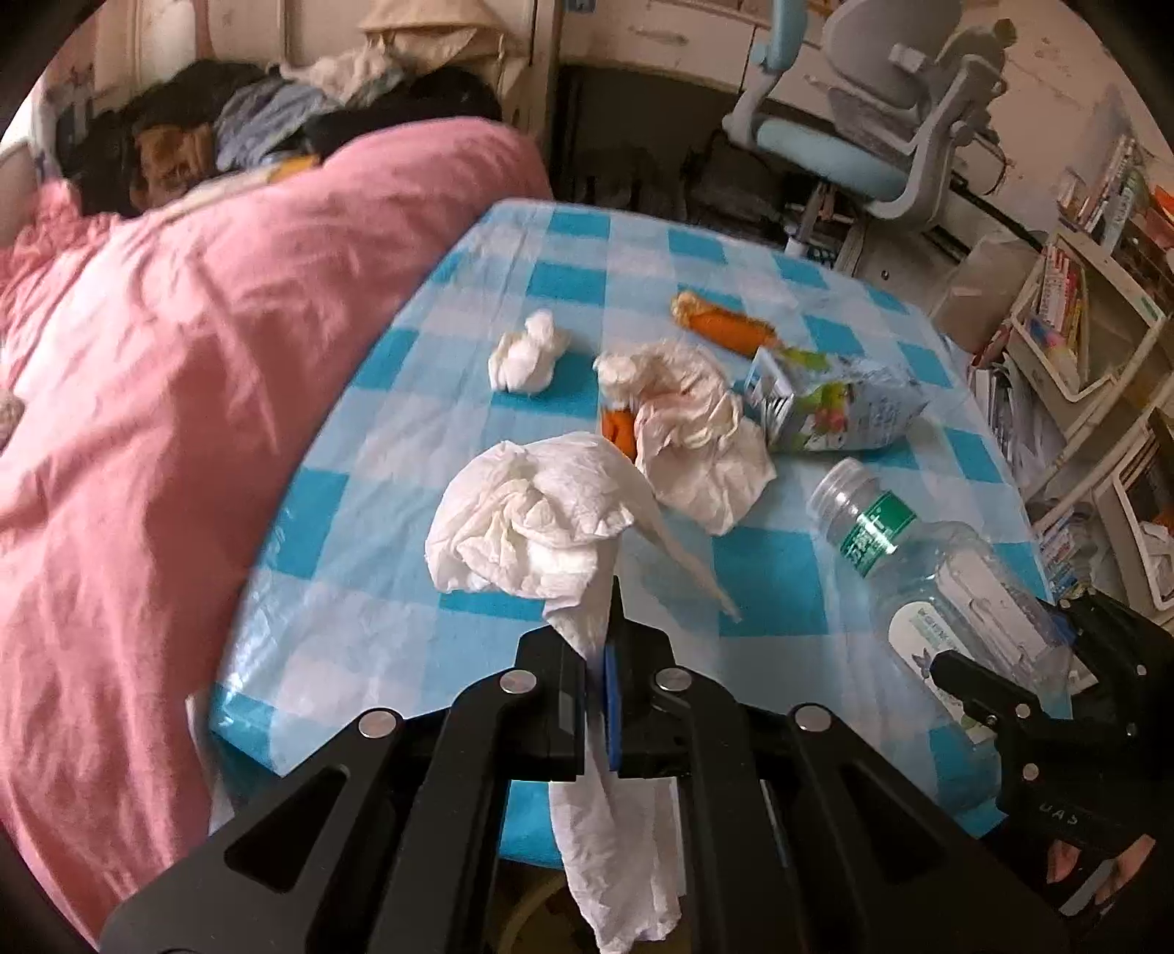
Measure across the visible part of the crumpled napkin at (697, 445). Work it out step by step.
Actual size ≈ 9.6 cm
Edges: (636, 348), (743, 518)
Size in pixels = sqrt((743 - 636)^2 + (518 - 348)^2) = 201 px
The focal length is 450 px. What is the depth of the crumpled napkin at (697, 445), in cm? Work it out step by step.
Depth = focal length * actual size / size in pixels = 450 * 9.6 / 201 = 21.5 cm
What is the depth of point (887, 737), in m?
0.141
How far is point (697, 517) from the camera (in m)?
0.188
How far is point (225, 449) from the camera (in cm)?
16.4
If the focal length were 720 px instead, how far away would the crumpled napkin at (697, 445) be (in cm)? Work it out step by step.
Depth = focal length * actual size / size in pixels = 720 * 9.6 / 201 = 34.4 cm
